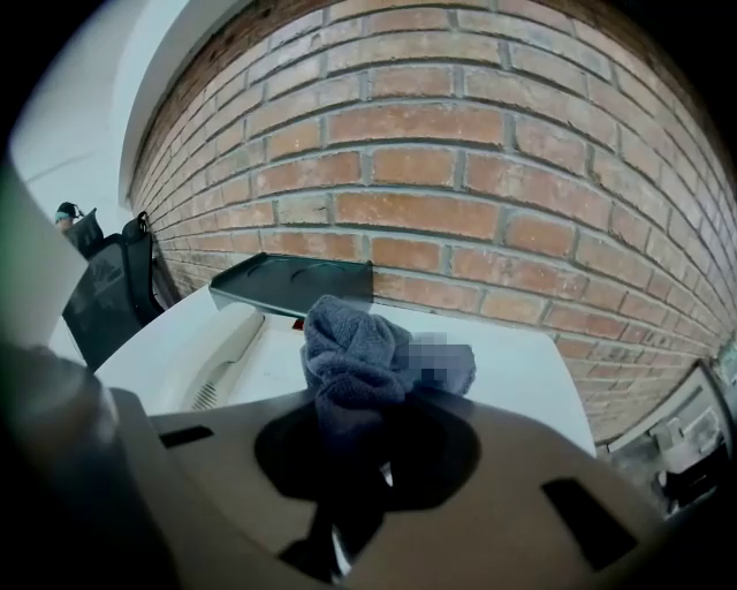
Which of the two, the bunched grey-blue cloth near (351, 355) or the surface at (210, 285), is further from the camera?
The surface at (210, 285) is further away.
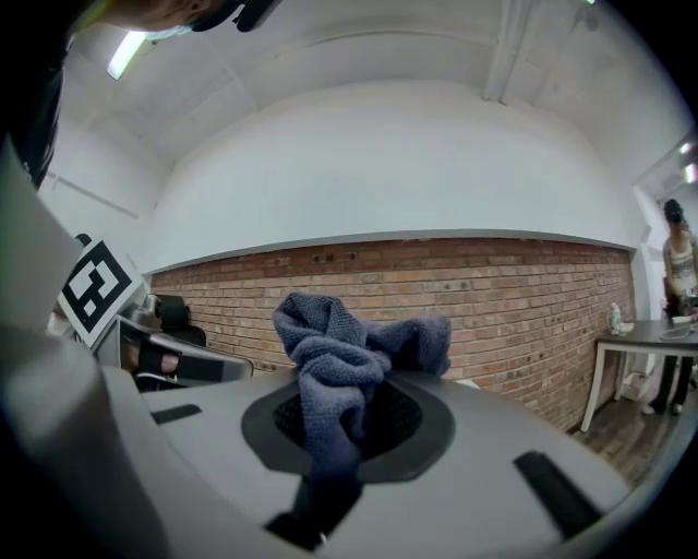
Which of the two, the cloth near (351, 352) or the surface at (345, 176), is further from the camera?
The surface at (345, 176) is further away.
